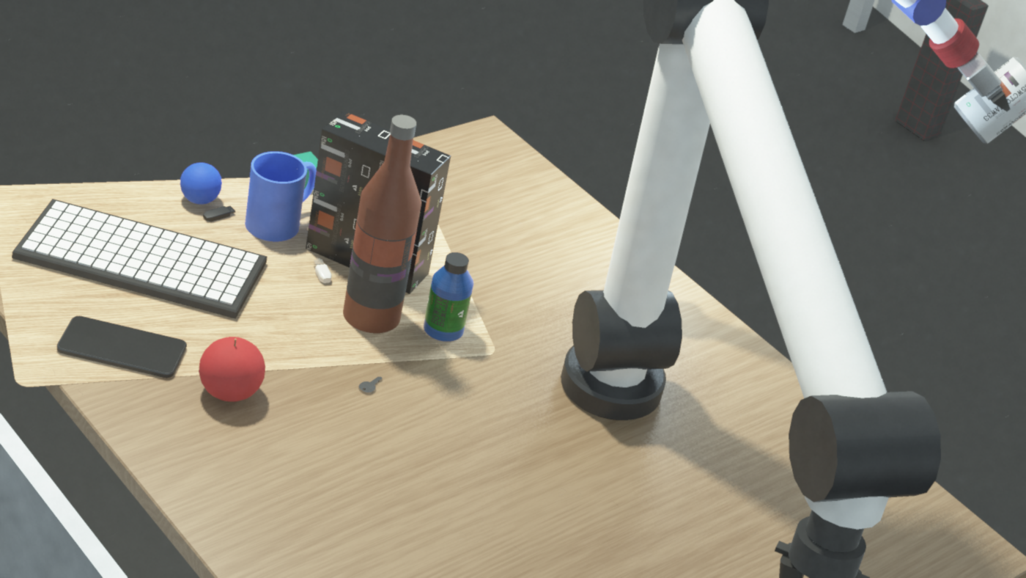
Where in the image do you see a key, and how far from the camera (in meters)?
[368, 386], 2.294 meters

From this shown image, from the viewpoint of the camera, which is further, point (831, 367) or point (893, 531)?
point (893, 531)

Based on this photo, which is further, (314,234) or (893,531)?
(314,234)

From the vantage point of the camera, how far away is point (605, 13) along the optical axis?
509.2 centimetres

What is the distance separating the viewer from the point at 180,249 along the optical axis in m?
2.42

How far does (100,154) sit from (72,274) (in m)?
1.83

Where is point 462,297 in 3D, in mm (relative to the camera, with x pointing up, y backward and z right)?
(-11, -2357, -64)

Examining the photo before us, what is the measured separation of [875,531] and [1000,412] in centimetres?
182.4

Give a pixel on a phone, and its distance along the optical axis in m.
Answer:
(122, 346), 2.262 m

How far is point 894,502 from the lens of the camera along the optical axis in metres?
2.30

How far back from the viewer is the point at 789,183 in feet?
6.21

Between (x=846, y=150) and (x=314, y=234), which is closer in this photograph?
(x=314, y=234)

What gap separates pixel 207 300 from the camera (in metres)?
2.35

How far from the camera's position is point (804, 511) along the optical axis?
225.8 centimetres

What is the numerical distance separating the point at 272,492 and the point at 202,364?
18.8cm

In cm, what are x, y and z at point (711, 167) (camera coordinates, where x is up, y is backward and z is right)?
(30.0, -455.3, 49.0)

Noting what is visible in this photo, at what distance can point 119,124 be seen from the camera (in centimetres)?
424.5

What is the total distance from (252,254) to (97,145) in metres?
1.84

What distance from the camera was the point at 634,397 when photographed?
7.603ft
